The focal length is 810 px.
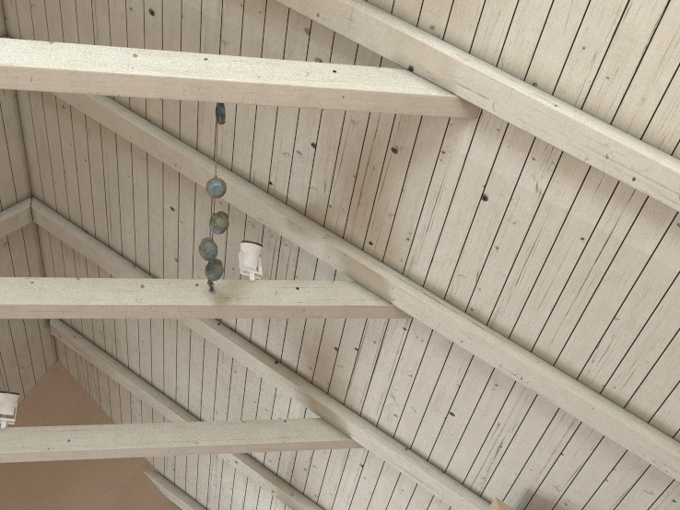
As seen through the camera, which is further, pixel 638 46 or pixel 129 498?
pixel 129 498

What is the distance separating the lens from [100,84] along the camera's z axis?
4.94ft

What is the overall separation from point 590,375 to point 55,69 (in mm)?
1270

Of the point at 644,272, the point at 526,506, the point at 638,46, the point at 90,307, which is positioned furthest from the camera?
the point at 526,506

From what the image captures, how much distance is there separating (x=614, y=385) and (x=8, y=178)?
6.73 ft

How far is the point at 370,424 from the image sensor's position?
2.40 metres

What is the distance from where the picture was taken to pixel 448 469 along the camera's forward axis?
2.30 m

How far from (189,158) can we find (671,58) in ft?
4.16

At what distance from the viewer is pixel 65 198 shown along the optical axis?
2.78 m

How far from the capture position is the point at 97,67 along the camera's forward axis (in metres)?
1.50

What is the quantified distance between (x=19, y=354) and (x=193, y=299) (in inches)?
65.5

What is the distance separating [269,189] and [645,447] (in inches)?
44.3

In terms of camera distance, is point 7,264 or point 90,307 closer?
point 90,307

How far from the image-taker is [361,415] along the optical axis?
241cm

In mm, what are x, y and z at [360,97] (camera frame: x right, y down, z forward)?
(41, -301, 1601)

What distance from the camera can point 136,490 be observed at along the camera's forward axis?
3476 millimetres

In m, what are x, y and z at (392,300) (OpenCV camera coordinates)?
(0.13, 0.11, 2.03)

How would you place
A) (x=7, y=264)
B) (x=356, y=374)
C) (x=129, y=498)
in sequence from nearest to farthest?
(x=356, y=374), (x=7, y=264), (x=129, y=498)

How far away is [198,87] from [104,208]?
124cm

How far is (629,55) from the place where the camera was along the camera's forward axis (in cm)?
143

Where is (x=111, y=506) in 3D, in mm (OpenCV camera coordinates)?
(-993, 1090, 3442)

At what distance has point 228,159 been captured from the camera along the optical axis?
219 centimetres
